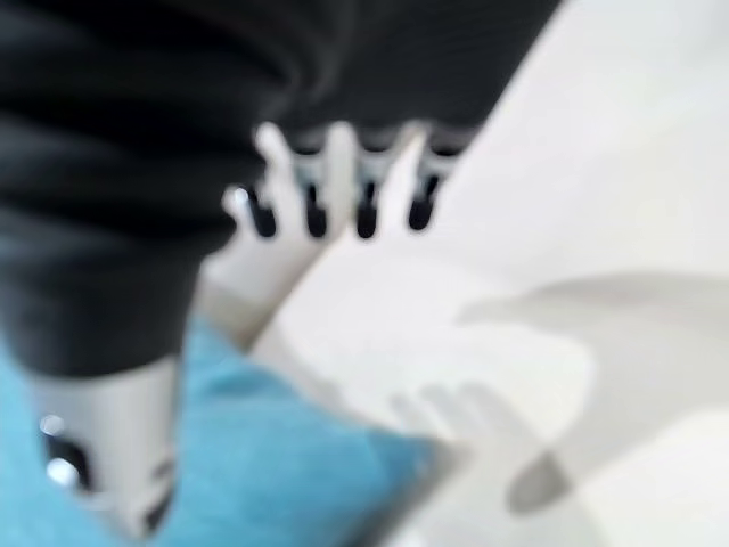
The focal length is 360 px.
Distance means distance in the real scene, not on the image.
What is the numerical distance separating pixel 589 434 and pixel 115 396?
23.7cm

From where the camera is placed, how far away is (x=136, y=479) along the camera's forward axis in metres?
0.07

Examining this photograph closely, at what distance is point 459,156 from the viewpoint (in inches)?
4.60

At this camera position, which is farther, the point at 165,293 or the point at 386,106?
the point at 386,106

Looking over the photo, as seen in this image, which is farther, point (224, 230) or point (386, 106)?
point (386, 106)

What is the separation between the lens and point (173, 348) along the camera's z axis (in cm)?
6.6

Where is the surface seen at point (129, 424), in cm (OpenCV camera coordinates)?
(-3.9, 2.4, 6.5)

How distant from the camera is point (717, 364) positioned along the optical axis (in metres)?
0.19

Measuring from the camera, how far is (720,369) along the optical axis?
192 mm

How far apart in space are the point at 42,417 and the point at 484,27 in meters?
0.11

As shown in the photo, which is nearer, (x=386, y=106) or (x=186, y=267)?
(x=186, y=267)

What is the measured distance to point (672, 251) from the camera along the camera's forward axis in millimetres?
226

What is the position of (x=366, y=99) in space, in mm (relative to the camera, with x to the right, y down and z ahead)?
(4, -44, 83)

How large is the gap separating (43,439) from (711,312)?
0.978 ft

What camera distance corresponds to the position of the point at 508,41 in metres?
0.07

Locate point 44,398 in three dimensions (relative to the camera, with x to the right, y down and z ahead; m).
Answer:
(-0.050, 0.018, 0.060)

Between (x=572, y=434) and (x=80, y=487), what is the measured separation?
23.4 centimetres

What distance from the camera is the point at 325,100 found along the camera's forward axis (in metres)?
0.08

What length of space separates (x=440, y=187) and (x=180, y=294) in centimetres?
11.1

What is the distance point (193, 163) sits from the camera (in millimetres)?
52

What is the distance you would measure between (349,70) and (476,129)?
42 mm
